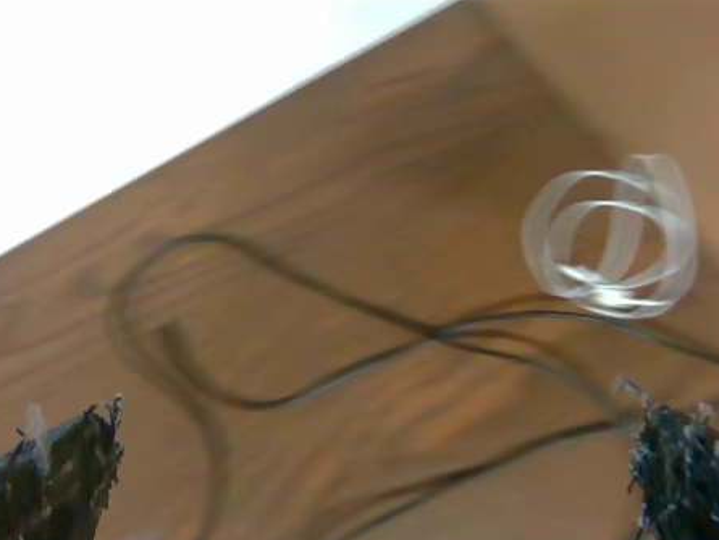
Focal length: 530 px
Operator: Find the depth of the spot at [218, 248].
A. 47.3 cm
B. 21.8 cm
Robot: A
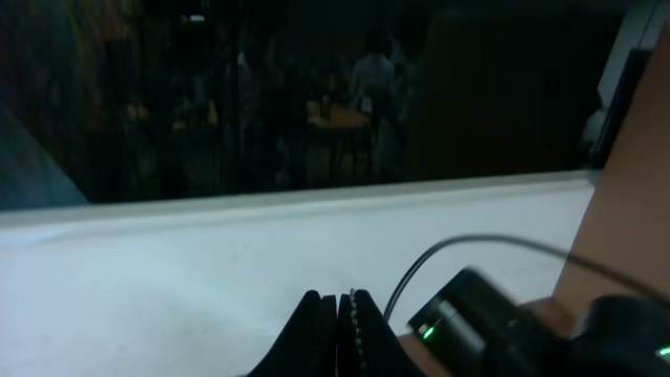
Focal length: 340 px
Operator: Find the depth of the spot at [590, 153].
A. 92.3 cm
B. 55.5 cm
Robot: A
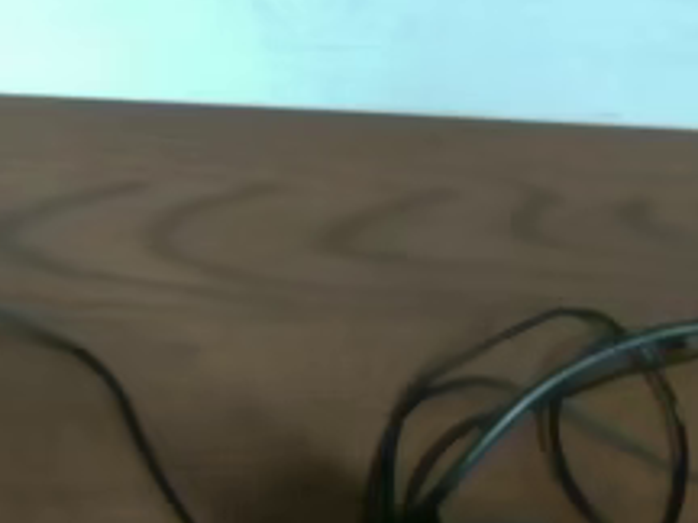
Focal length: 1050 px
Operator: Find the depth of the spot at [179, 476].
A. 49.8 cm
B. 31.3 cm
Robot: A
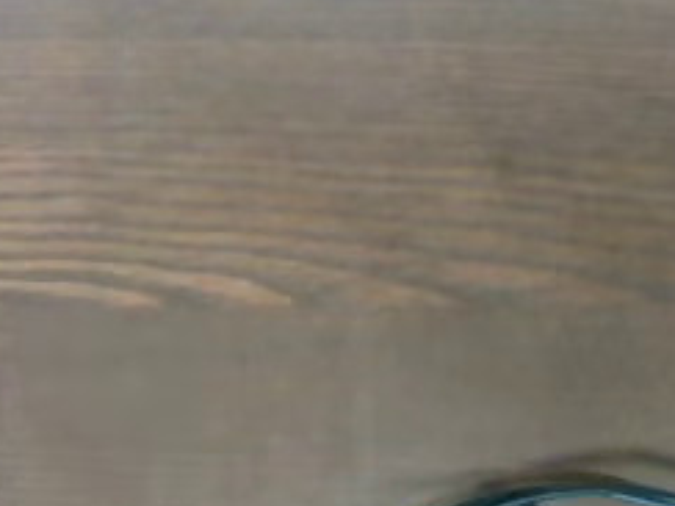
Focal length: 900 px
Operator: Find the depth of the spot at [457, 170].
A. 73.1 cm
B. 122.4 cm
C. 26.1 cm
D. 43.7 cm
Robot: D
